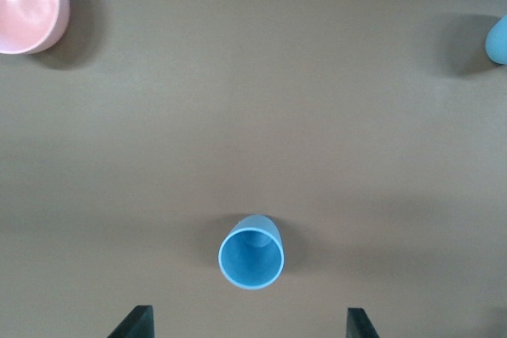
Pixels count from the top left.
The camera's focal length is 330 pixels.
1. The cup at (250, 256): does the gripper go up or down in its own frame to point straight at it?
down
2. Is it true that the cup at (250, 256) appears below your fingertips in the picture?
no
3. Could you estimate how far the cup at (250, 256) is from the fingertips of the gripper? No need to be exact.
32cm
